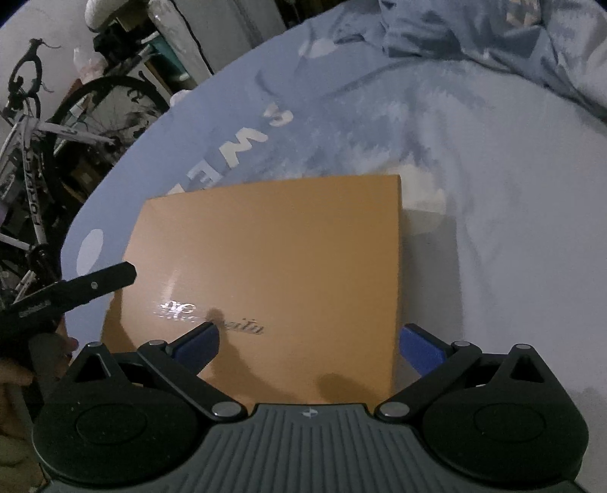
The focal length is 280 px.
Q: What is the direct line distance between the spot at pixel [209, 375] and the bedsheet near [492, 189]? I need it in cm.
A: about 30.5cm
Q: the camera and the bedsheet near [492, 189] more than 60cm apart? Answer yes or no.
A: no
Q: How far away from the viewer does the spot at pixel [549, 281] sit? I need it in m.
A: about 0.191m
